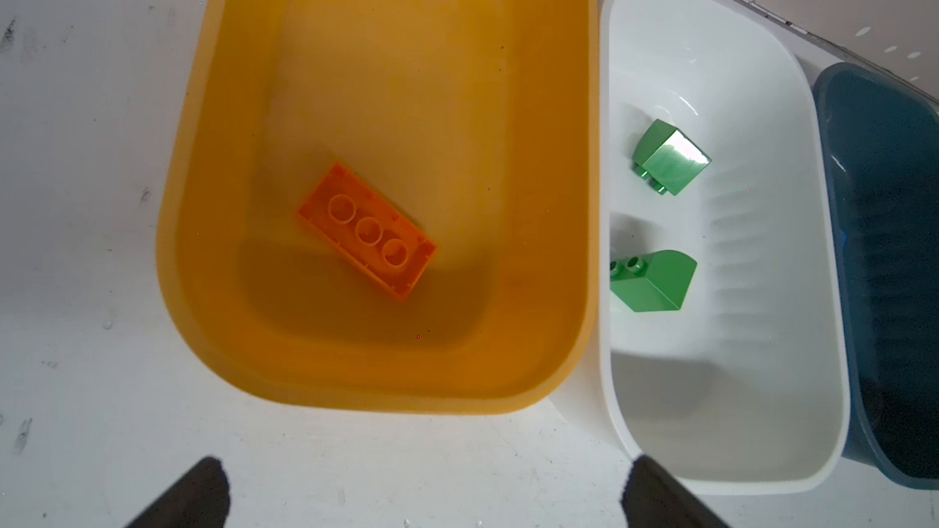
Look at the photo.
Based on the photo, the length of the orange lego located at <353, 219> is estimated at 0.063 m.
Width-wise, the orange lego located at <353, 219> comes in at 0.033 m.
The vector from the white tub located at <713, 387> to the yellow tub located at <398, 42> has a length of 0.279 m.
